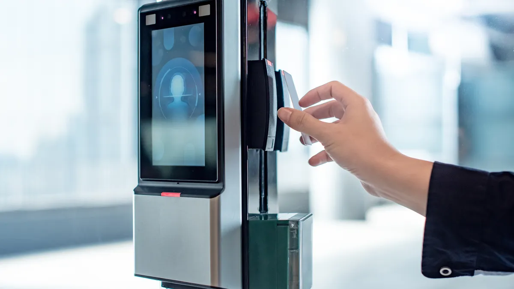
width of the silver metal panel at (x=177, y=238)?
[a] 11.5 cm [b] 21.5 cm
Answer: a
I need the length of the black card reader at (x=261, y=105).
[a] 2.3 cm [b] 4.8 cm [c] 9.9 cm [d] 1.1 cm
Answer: c
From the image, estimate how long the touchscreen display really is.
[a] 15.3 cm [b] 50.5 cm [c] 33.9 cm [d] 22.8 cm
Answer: a
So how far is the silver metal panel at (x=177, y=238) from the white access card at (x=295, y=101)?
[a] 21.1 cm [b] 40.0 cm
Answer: a
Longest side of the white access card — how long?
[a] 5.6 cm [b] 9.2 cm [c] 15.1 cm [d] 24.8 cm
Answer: b
